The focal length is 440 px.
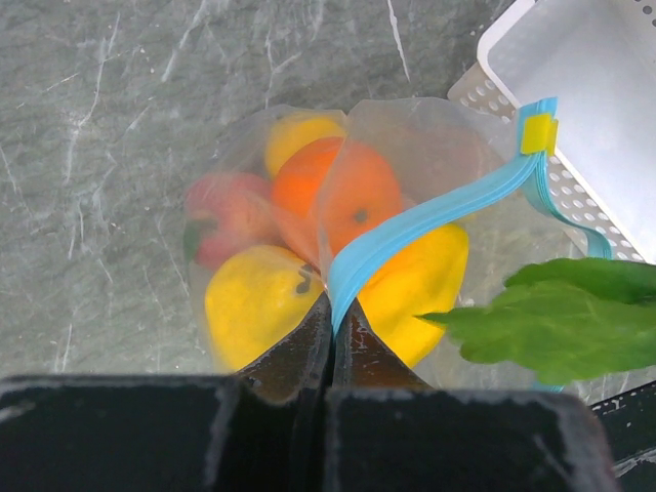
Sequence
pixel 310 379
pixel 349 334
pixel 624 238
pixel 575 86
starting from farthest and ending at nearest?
1. pixel 575 86
2. pixel 624 238
3. pixel 349 334
4. pixel 310 379

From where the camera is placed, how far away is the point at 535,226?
15.39 inches

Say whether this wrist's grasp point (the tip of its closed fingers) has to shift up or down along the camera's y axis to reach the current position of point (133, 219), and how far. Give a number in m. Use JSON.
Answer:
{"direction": "up", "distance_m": 0.038}

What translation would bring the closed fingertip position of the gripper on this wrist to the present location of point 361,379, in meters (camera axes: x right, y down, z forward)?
(0.001, 0.005, -0.072)

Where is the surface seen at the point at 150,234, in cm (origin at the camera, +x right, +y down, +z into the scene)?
(-13.5, -0.9, 34.7)

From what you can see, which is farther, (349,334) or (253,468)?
(349,334)

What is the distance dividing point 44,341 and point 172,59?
9.11 inches

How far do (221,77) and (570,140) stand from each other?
1.020 feet

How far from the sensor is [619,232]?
0.32 m

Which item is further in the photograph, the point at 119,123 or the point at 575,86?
the point at 575,86

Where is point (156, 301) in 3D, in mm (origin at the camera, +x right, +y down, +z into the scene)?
(-131, 43, 348)

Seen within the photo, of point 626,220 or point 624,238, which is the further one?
point 626,220

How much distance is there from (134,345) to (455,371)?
264 mm

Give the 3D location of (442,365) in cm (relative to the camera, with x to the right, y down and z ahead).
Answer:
(10.1, 10.4, 38.0)

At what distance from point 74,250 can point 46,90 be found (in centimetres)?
11.8

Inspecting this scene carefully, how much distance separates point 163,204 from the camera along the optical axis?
1.140 feet

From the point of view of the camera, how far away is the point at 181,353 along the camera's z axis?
35.1 cm

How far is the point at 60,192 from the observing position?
0.34 m

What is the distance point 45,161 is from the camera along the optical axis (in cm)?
33.6

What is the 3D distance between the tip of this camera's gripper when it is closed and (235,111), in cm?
25.2

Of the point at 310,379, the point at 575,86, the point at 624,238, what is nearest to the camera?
the point at 310,379

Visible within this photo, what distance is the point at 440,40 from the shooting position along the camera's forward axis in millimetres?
376

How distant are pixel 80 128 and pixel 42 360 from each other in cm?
17.3

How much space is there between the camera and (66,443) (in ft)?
0.11

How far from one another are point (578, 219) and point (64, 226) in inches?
15.91

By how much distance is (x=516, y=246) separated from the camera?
1.275 ft

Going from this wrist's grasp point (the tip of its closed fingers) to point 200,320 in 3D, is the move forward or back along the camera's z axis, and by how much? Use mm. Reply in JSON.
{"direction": "forward", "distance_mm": 202}
